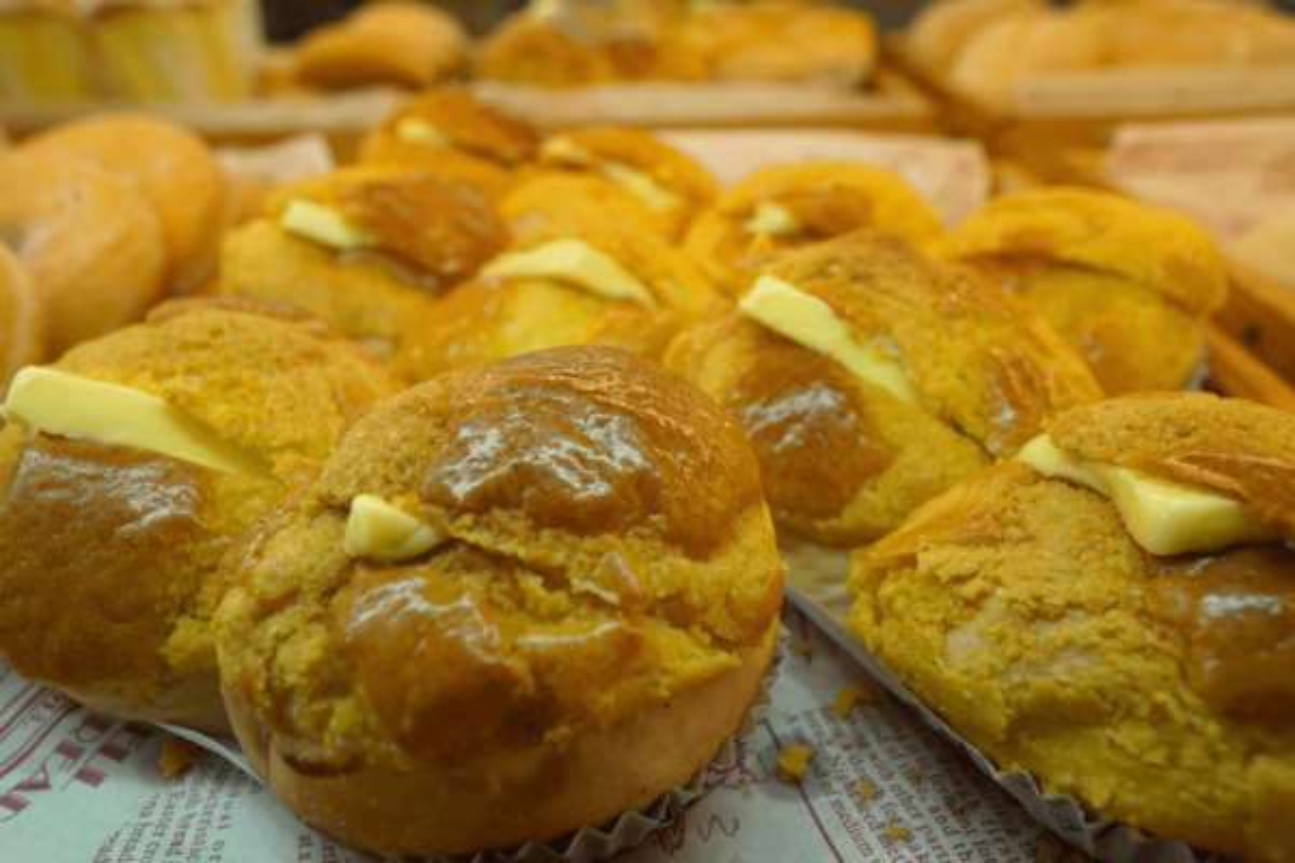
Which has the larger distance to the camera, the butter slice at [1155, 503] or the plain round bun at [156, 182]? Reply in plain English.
Of the butter slice at [1155, 503] and the plain round bun at [156, 182], the more remote from the camera is the plain round bun.
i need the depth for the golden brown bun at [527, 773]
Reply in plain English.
From where the picture was taken, the golden brown bun at [527, 773] is about 16.0 cm away.
